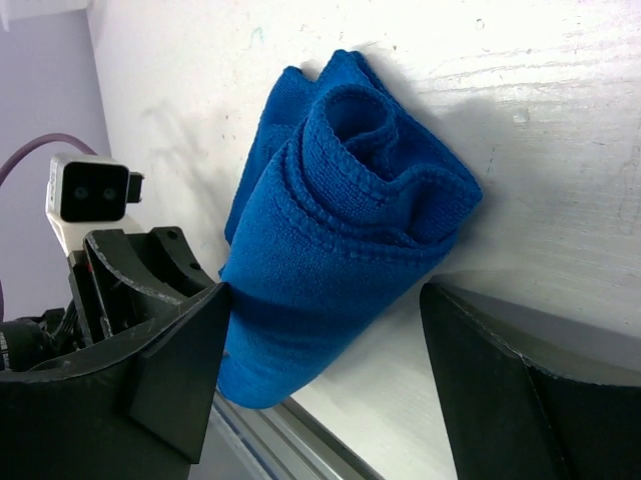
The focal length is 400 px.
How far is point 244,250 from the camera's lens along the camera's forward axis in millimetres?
122

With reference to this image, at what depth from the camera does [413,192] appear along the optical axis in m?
0.104

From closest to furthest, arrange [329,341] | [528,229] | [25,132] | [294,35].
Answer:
1. [528,229]
2. [329,341]
3. [294,35]
4. [25,132]

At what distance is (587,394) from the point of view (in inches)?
2.18

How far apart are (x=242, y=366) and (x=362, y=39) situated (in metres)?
0.142

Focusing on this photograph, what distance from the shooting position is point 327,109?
102 millimetres

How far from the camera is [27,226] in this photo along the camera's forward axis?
0.622 meters

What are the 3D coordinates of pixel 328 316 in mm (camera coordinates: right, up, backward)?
(0, -22, -125)

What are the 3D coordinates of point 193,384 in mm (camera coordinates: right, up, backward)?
(-38, -39, -110)

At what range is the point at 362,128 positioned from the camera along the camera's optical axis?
0.366 ft

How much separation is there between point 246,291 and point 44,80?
0.685 meters

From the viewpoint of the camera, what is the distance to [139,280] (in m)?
0.224

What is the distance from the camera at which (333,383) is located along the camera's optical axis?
220mm

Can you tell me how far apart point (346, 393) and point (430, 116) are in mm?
148

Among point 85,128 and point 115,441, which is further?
point 85,128

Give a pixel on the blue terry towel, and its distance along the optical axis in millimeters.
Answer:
[351,230], 103 millimeters

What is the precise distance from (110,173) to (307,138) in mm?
217

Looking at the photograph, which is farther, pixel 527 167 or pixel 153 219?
pixel 153 219
